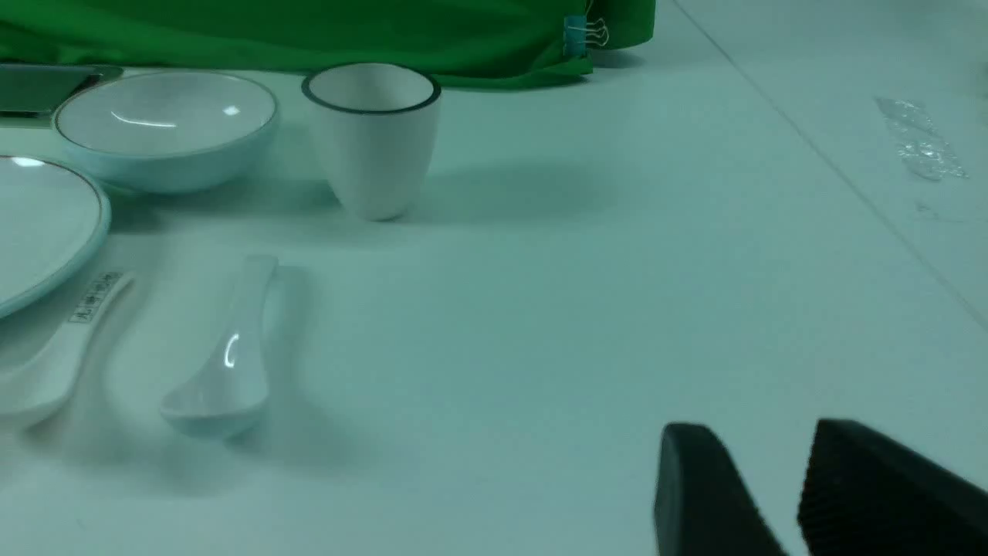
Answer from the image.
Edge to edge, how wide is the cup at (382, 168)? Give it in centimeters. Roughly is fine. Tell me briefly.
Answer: The physical width of the cup at (382, 168) comes out to 7 cm.
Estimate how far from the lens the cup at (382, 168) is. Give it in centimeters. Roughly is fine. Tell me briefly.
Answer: The distance between the lens and the cup at (382, 168) is 40 cm.
